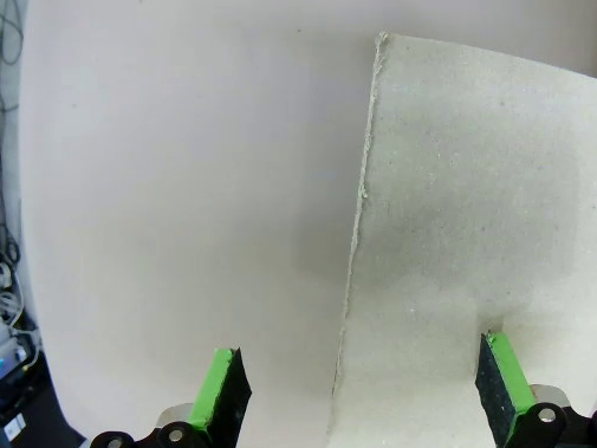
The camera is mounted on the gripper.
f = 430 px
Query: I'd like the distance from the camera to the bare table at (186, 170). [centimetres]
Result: Looks like 28.7 centimetres.
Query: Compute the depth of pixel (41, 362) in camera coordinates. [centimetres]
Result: The camera is 157.7 centimetres from pixel (41, 362).
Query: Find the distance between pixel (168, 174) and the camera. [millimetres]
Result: About 292 millimetres.
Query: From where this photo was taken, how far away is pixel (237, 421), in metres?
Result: The camera is 0.124 metres from pixel (237, 421).
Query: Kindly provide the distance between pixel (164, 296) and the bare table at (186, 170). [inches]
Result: Just about 4.0 inches.
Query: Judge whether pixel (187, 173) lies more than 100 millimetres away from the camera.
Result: yes
